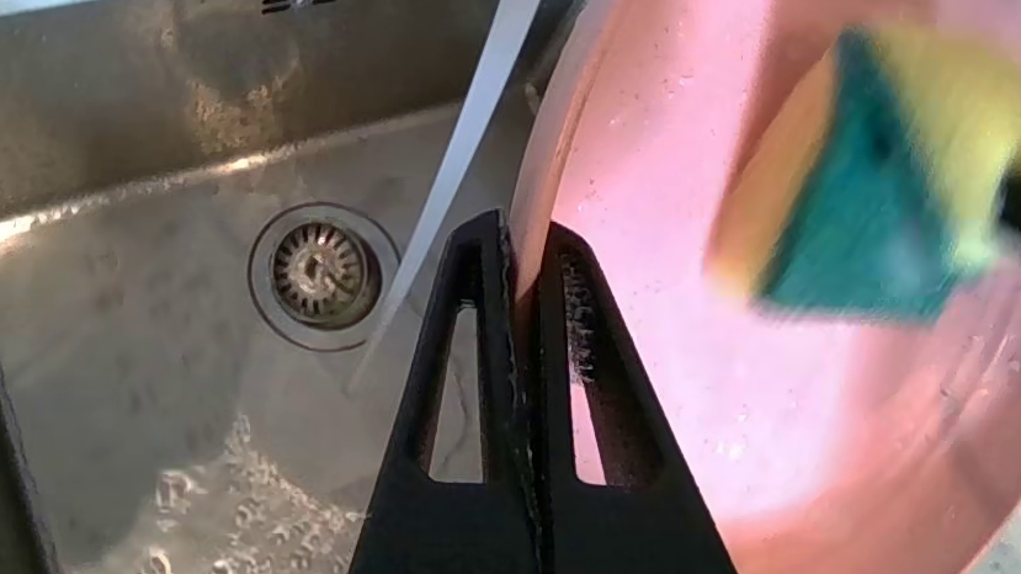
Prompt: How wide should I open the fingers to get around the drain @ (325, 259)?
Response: approximately 10 cm

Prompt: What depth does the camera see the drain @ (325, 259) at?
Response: approximately 62 cm

